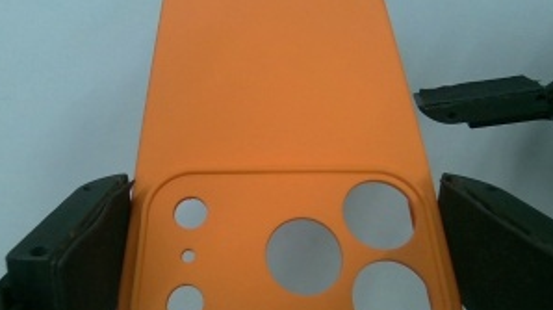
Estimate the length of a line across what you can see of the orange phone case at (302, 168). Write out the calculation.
Physical size ≈ 6.5 cm
Edge pixels: (138, 168), (427, 168)
Size in pixels = 427 − 138 = 289 px
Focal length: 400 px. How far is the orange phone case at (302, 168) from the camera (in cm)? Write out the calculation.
Distance from the camera = focal length × physical size / size in pixels = 400 × 6.5 / 289 = 9.0 cm
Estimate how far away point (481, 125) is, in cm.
14.9
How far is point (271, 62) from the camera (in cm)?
10.7
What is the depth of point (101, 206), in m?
0.077
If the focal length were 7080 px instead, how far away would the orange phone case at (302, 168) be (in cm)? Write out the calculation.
Distance from the camera = focal length × physical size / size in pixels = 7080 × 6.5 / 289 = 159.2 cm
